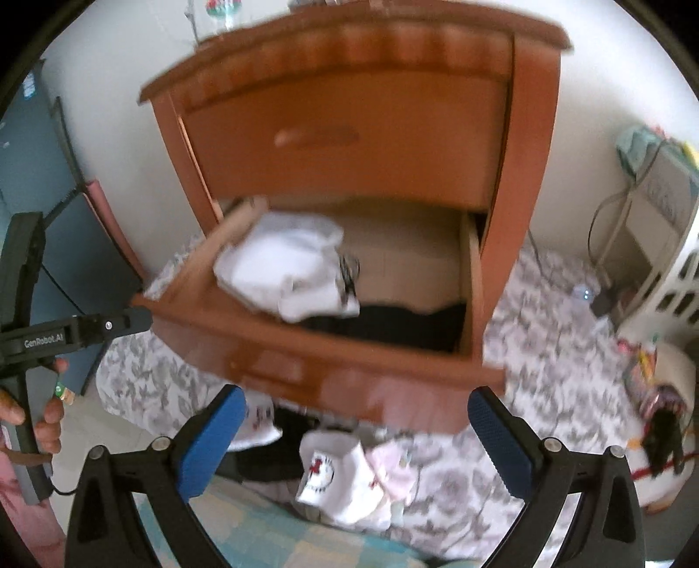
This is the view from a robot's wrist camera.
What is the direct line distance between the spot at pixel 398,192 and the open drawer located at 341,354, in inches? 7.6
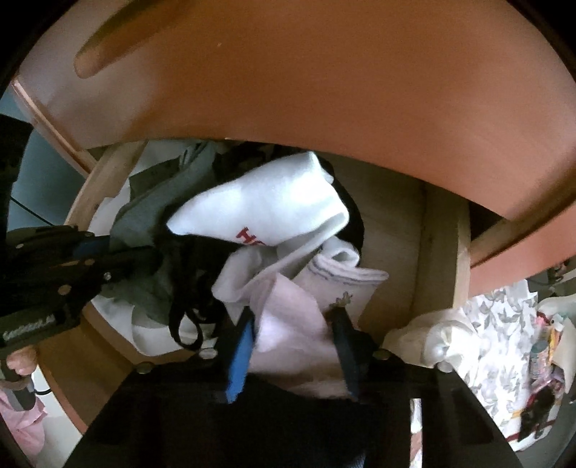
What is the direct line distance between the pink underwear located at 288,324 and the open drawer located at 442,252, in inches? 4.5
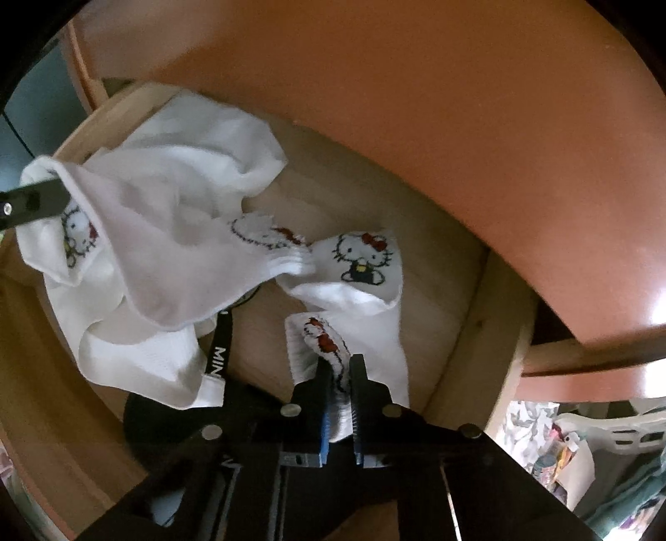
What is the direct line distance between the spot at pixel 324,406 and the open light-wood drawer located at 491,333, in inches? 5.1
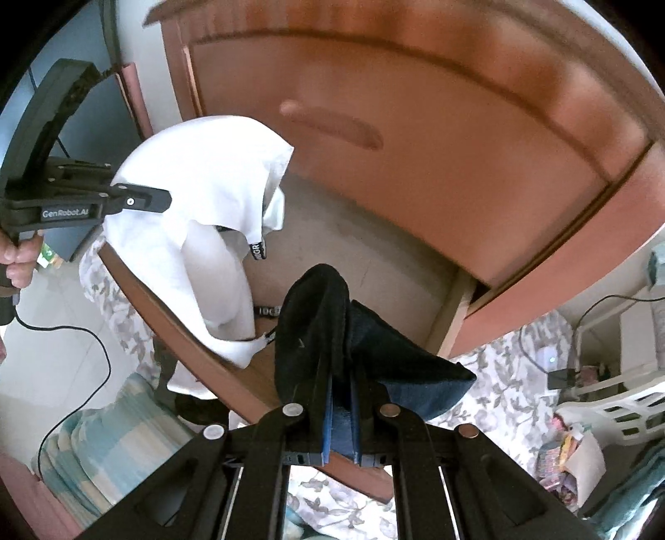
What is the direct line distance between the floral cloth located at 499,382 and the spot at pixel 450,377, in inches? 17.1
